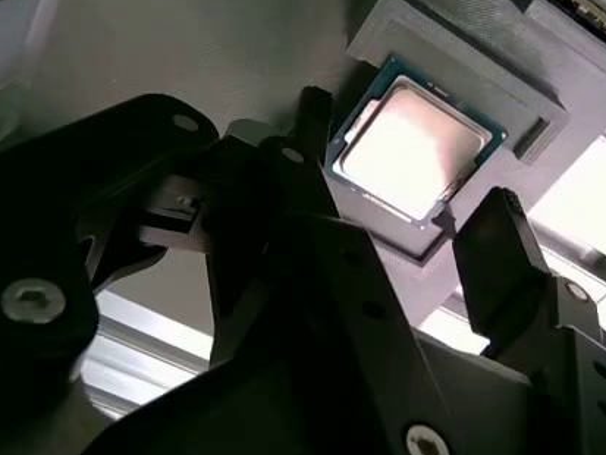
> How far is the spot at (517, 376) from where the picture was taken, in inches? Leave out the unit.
3.5
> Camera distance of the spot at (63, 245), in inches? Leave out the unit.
3.0
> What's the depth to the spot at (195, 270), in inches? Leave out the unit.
7.7
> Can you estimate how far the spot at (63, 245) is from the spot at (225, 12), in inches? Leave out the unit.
3.6
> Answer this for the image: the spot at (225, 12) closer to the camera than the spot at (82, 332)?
nope
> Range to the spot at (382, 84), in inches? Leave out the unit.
5.6
